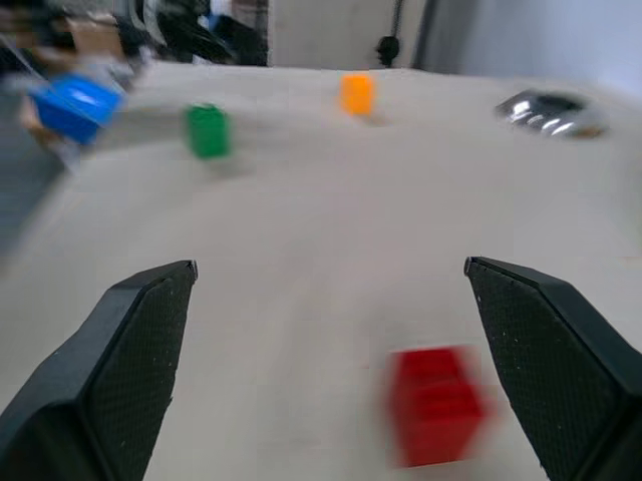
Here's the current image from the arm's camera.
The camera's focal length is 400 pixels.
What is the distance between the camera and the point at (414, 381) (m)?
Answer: The depth is 0.155 m.
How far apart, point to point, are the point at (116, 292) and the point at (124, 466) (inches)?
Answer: 1.1 in or so.
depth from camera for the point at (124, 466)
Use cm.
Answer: Roughly 6.2 cm from the viewpoint.
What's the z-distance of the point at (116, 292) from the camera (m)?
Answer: It's 0.073 m away.
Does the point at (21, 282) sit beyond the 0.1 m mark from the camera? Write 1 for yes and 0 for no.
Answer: 1
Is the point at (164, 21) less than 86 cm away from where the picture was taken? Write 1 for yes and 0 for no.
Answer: 1
